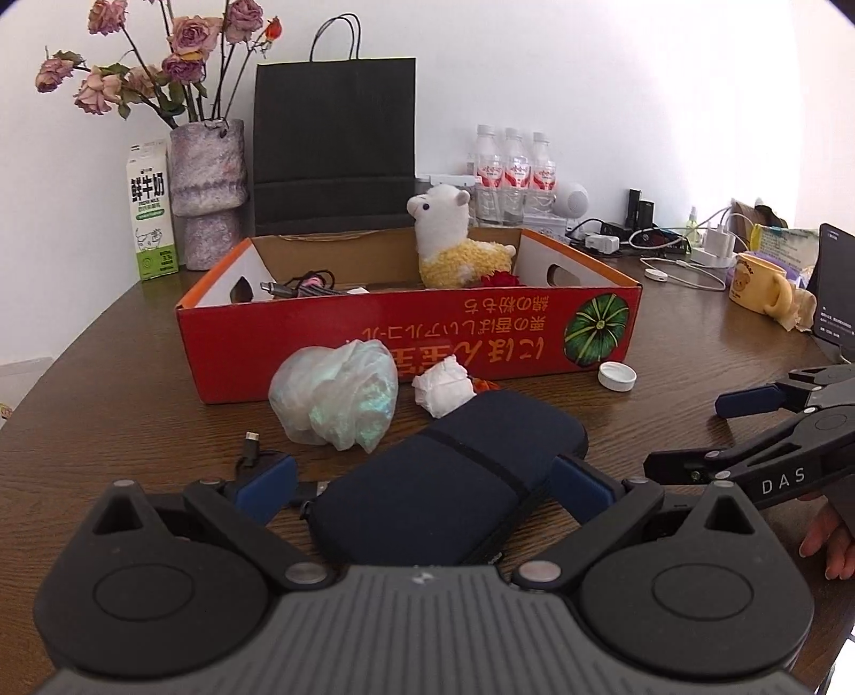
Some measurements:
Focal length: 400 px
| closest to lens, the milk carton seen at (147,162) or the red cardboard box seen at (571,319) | red cardboard box |
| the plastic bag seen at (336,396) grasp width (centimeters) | 6.5 |
